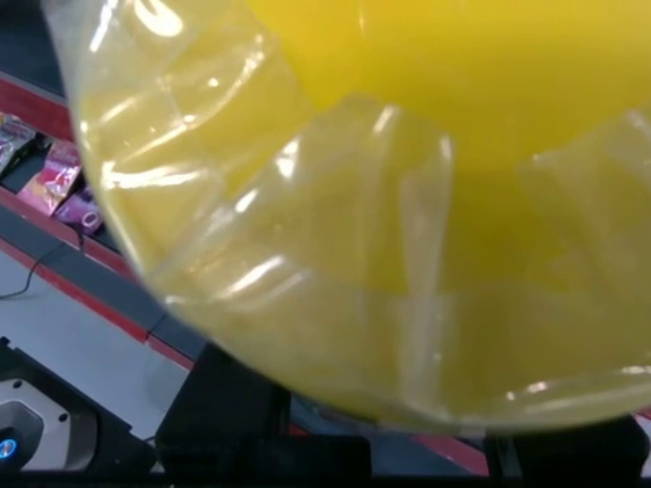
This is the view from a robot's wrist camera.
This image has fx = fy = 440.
Q1. depth from camera for the point at <76, 346>
I need it in metres. A rough figure will do.
A1. I'd estimate 1.3 m.

Q2. What's the camera depth reading for the point at <25, 227>, in metres? A rough figure will do.
A2. 1.4 m.

Q3. The point at <45, 380> vs the point at <143, 426>: is the first one farther from the camera?
A3. nope

Q4. i need the depth for the point at <8, 22>
I need it in metres. A rough figure will do.
A4. Approximately 0.5 m.

Q5. What distance is the point at <170, 378> from the camera at, in metres? A rough figure will do.
A5. Close to 1.2 m.

